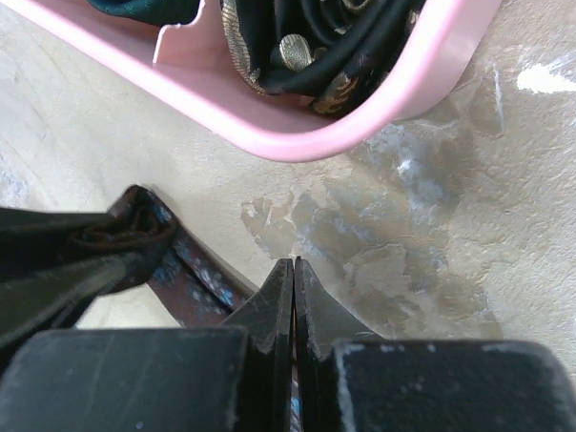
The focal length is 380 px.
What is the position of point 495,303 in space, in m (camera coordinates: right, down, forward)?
(0.077, 0.032, 0.136)

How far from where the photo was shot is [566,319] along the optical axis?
12.4cm

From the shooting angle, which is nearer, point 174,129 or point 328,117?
point 328,117

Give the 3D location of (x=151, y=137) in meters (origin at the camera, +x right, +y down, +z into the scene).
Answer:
(-0.078, -0.044, 0.215)

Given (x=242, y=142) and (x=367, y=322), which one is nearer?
(x=242, y=142)

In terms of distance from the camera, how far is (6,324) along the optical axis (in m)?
0.112

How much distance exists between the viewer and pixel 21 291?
0.126 meters

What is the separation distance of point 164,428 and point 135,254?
0.177 meters

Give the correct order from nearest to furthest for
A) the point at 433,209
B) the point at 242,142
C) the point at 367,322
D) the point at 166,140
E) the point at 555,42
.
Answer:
the point at 242,142
the point at 555,42
the point at 433,209
the point at 367,322
the point at 166,140

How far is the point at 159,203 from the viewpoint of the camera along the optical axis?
218mm

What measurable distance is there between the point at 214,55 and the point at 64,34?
0.131ft

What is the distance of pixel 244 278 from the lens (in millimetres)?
198

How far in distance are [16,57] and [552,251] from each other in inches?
13.54

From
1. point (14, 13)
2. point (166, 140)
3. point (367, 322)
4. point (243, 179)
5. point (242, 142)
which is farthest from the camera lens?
point (14, 13)

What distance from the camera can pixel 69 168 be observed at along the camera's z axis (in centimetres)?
26.5

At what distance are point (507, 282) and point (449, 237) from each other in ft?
0.083

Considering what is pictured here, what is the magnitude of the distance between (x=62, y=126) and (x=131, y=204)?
0.320 ft

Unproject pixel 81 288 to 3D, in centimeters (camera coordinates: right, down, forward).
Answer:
(-8.2, 2.9, 15.0)

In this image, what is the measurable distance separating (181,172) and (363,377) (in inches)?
7.55

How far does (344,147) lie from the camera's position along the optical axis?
66 millimetres

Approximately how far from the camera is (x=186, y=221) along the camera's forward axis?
0.213 m

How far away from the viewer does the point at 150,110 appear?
21.1 centimetres

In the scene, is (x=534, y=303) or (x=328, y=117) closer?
(x=328, y=117)
